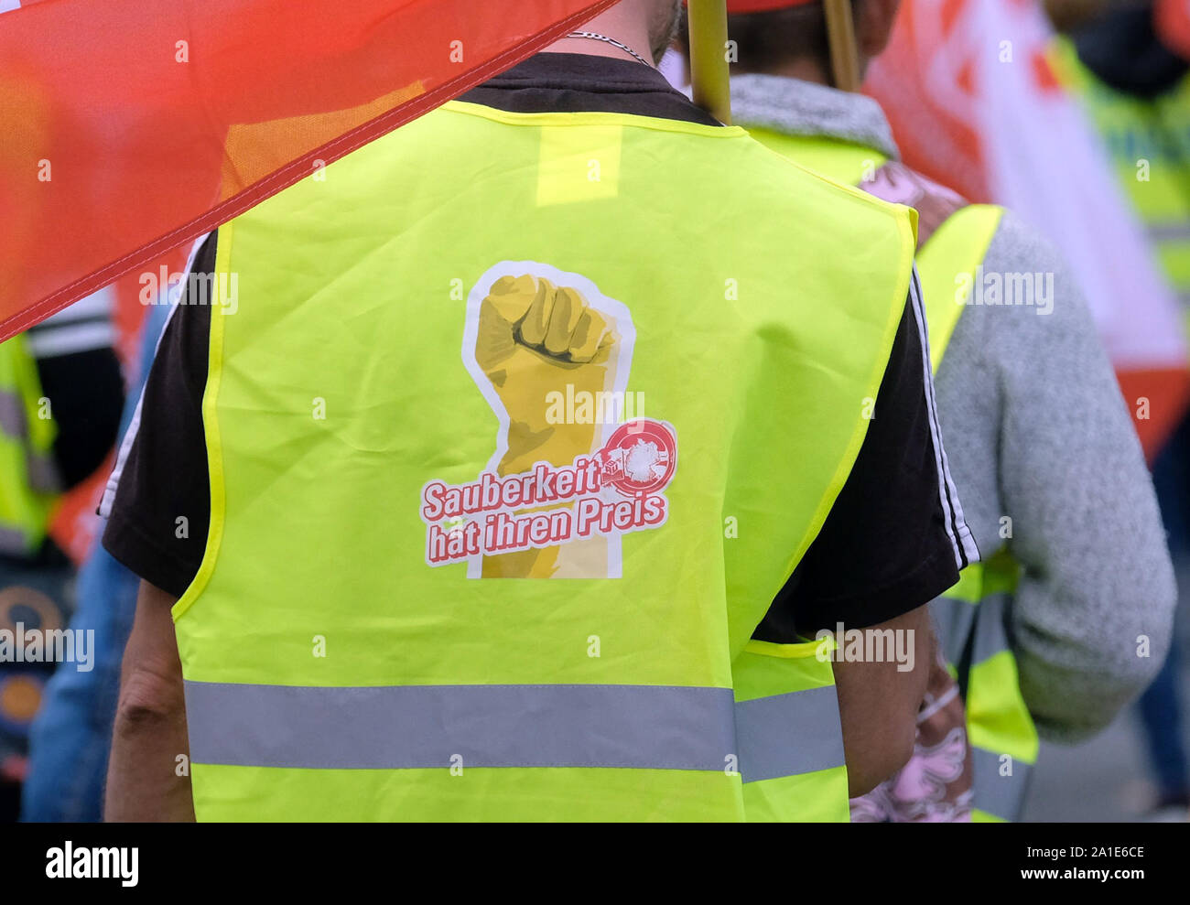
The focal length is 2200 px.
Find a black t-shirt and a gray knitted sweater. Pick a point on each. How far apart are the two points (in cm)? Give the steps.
Black t-shirt: pixel (824, 588), depth ≈ 145.9 cm
Gray knitted sweater: pixel (1032, 456), depth ≈ 189.9 cm
Gap in the image plane ≈ 24.2 cm
Depth gap = 189.9 − 145.9 = 44.0 cm
Total distance = √(gap in the image plane² + depth gap²) = √(24.2² + 44.0²) = 50.2 cm
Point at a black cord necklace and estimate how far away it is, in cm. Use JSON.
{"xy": [610, 42], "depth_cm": 144.2}
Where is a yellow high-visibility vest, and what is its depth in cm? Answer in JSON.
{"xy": [531, 477], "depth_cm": 138.3}
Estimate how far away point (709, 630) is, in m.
1.38
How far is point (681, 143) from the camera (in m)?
1.41
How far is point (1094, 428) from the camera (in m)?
1.91
